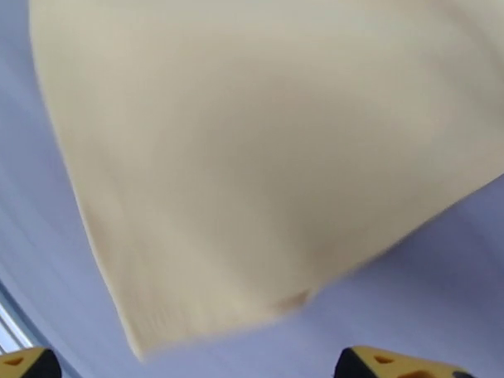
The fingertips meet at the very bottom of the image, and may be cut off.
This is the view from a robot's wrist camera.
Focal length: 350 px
Operator: How far left/right must the TCP travel to sit in line with the cloth @ (266, 110)?
Robot: right 2.8 centimetres
Operator: how far ahead of the gripper tips is the cloth @ (266, 110) along its axis
Robot: 10.7 centimetres
Operator: In the wrist image, what vertical offset does the cloth @ (266, 110) have from the end effector's pointing axis?
Robot: up 4.8 centimetres
